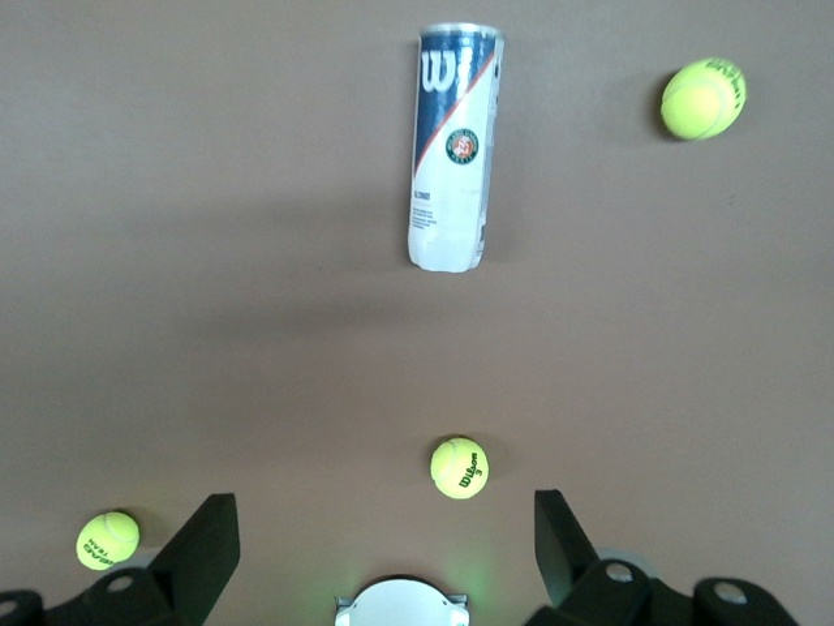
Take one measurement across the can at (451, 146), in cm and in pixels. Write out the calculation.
Real size ≈ 7.0 cm
Endpoints: (414, 144), (492, 150)
Apparent size = √((492 − 414)² + (150 − 144)²) = 78 px
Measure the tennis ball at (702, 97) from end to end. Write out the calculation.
Real size ≈ 6.6 cm
Endpoints: (687, 65), (720, 132)
Apparent size = √((720 − 687)² + (132 − 65)²) = 75 px
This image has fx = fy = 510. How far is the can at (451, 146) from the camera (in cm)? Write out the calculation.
Depth = focal length × real size ÷ apparent size = 510 × 7.0 ÷ 78 = 45.8 cm
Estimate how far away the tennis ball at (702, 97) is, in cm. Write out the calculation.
Depth = focal length × real size ÷ apparent size = 510 × 6.6 ÷ 75 = 44.9 cm
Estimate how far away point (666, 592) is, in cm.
10.5
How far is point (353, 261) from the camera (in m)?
0.550
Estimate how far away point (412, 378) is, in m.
0.597
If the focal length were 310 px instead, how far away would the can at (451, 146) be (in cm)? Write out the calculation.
Depth = focal length × real size ÷ apparent size = 310 × 7.0 ÷ 78 = 27.8 cm
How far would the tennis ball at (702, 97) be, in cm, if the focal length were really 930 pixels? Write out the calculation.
Depth = focal length × real size ÷ apparent size = 930 × 6.6 ÷ 75 = 81.8 cm
